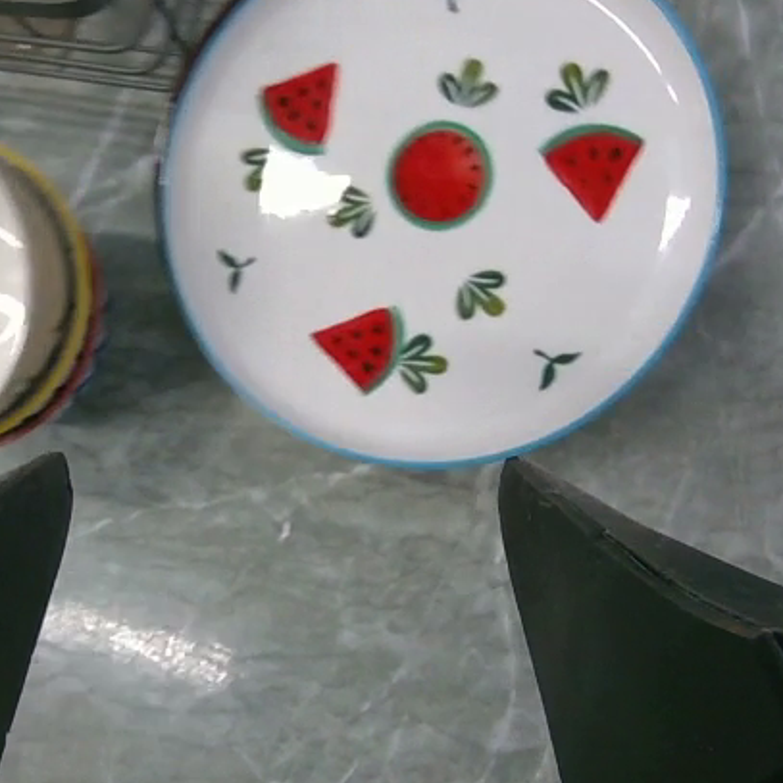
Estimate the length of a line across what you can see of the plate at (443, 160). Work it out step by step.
Physical span ≈ 20.7 cm
Opposite edges: (160, 196), (722, 196)
Span in the image = 722 − 160 = 562 px
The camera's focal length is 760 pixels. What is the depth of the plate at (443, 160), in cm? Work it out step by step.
Distance = focal length × physical span / span in the image = 760 × 20.7 / 562 = 28.0 cm
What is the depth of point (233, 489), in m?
0.339
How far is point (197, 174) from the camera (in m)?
0.307
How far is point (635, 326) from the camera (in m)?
0.268
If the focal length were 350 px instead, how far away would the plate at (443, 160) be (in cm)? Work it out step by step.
Distance = focal length × physical span / span in the image = 350 × 20.7 / 562 = 12.9 cm
